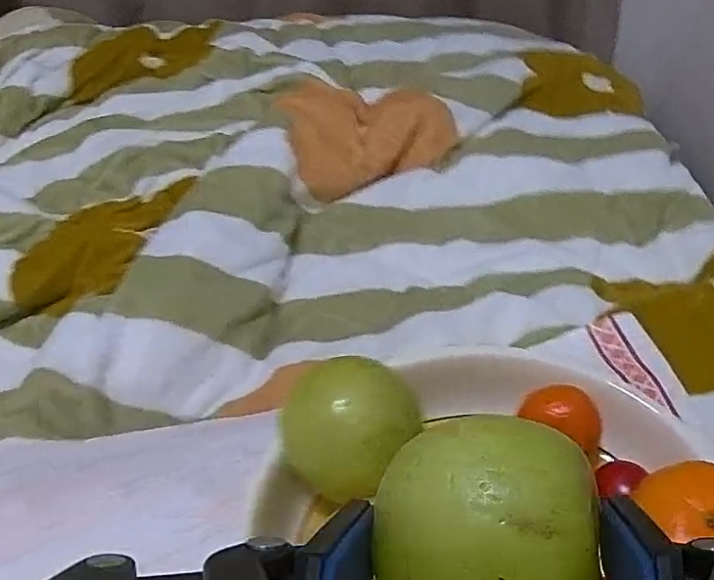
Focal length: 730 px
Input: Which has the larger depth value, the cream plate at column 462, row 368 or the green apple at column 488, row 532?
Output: the cream plate
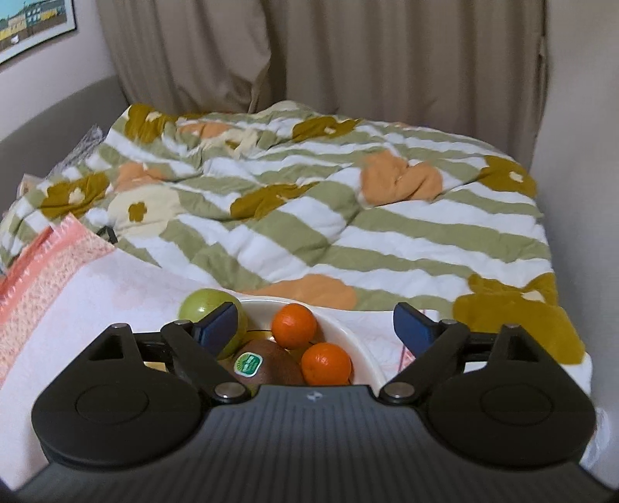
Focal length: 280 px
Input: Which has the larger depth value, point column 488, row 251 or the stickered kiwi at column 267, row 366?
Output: point column 488, row 251
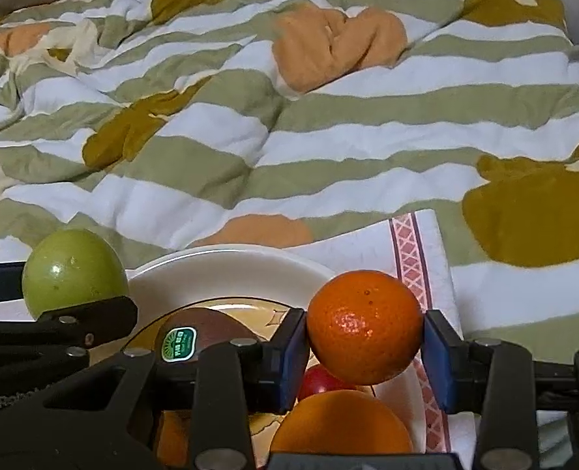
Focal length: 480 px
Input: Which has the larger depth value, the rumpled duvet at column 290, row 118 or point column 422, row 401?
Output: the rumpled duvet at column 290, row 118
